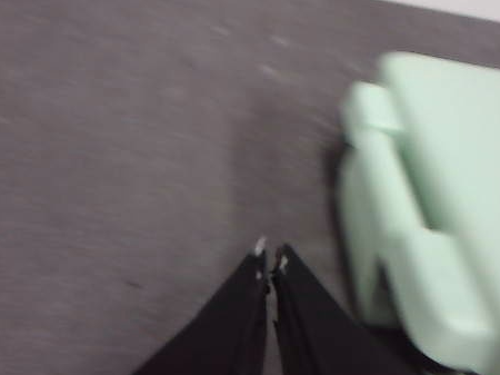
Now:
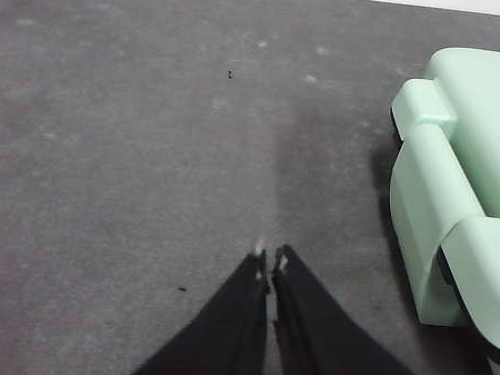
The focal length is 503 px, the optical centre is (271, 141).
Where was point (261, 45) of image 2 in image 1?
[219, 31]
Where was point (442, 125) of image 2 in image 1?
[389, 133]
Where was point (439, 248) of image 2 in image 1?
[381, 256]
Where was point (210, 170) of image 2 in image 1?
[165, 163]
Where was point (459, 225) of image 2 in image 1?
[400, 237]
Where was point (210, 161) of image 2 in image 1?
[166, 153]
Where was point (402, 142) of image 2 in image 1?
[352, 147]
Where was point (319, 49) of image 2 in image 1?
[276, 39]
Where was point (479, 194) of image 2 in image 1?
[421, 201]
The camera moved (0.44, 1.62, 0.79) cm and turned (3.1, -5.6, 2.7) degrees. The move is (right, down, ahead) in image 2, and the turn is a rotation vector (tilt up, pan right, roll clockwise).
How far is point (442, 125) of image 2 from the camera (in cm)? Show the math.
Match in image 1: (389, 133)
Lens distortion: small
Without the rotation = (389, 133) rotated by (-3.1, 5.6, -2.7) degrees = (442, 154)
Parallax in y = 154 - 125 = 29 px
Pixels from centre = 154 - 141 = 13 px
Depth = (focal length · move down - pixels from centre · move ahead) / parallax = (503 · 1.62 - 13 · 0.79) / 29 = (814.86 - 10.27) / 29 = 804.59 / 29 = 27.7 cm
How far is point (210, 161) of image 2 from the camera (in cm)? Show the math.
Match in image 1: (166, 153)
Lens distortion: small
Without the rotation = (166, 153) rotated by (-3.1, 5.6, -2.7) degrees = (218, 184)
Parallax in y = 184 - 161 = 23 px
Pixels from centre = 184 - 141 = 43 px
Depth = (focal length · move down - pixels from centre · move ahead) / parallax = (503 · 1.62 - 43 · 0.79) / 23 = (814.86 - 33.97) / 23 = 780.89 / 23 = 34.0 cm
